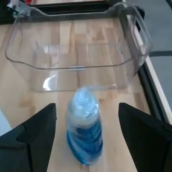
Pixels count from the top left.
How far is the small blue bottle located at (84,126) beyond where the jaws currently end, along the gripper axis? 3.2 centimeters
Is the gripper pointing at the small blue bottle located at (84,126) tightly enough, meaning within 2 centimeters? no
